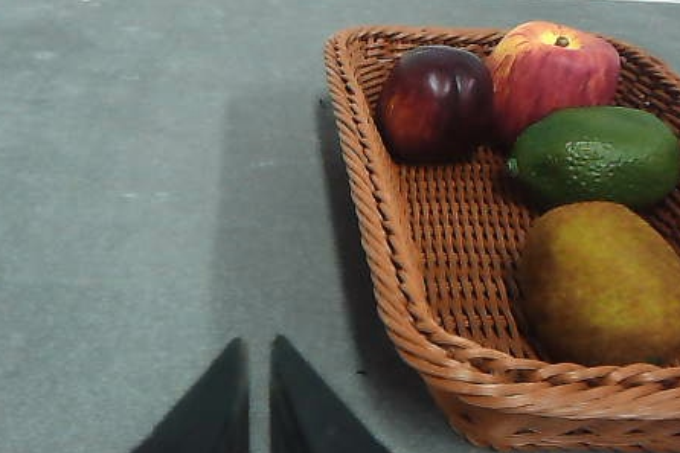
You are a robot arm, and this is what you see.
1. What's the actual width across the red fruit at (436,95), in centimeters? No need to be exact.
Around 6 centimeters across.
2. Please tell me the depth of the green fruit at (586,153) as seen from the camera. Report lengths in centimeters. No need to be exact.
Its depth is about 33 centimeters.
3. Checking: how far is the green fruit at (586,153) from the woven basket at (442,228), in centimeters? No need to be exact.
They're about 7 centimeters apart.
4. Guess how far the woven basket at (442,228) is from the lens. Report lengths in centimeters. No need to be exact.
The woven basket at (442,228) sits about 34 centimeters away.
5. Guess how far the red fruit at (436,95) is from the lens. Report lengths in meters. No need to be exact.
Estimated at 0.36 meters.
